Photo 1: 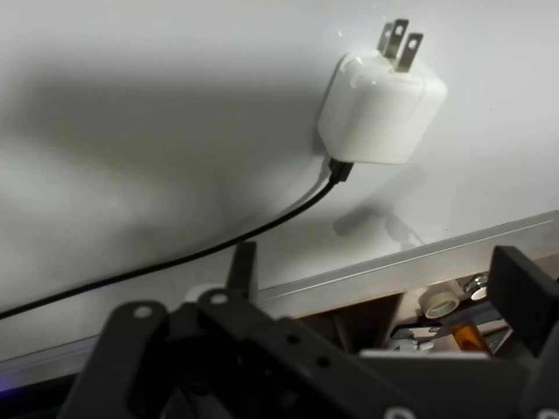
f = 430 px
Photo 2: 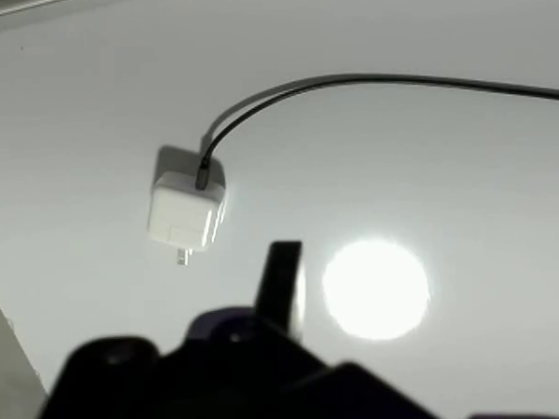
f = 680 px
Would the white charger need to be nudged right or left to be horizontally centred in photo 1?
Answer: Left
